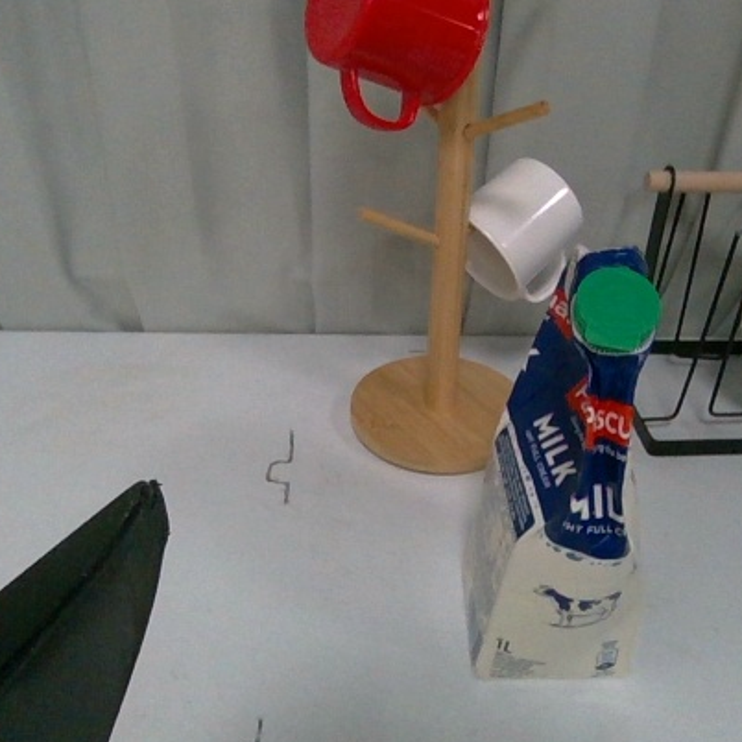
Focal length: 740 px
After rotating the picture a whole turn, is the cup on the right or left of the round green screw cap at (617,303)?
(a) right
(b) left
(b) left

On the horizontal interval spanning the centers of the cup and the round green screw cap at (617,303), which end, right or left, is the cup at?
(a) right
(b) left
(b) left

